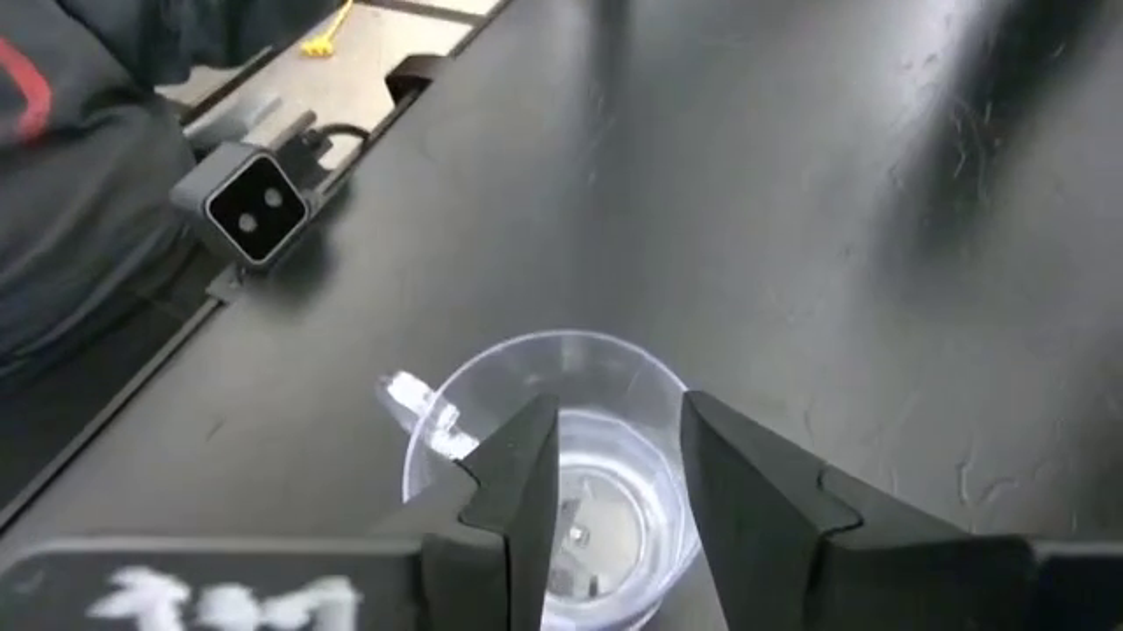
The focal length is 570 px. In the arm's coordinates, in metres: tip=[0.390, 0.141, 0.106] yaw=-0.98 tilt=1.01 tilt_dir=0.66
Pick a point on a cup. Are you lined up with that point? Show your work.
Cup: pixel (625, 535)
Spot straight below the gripper: (633, 554)
Error right in the picture ~ -0.003 m
Error up in the picture ~ 0.007 m
Picture right, in the arm's axes = (cos(yaw), sin(yaw)) = (cos(-0.98), sin(-0.98)) = (0.557, -0.830)
Picture up, in the arm's axes = (-sin(yaw), cos(yaw)) = (0.830, 0.557)
Move = error right * picture right + error up * picture up = -0.003 * (0.557, -0.830) + 0.007 * (0.830, 0.557) = (0.004, 0.006) m
Target = tip + move = (0.390, 0.141) + (0.004, 0.006) = (0.394, 0.147) m
Distance to move = sqrt(0.004**2 + 0.006**2) = 0.007 m
Lined up (within 0.02 m)? 0.007 < 0.02, so yes
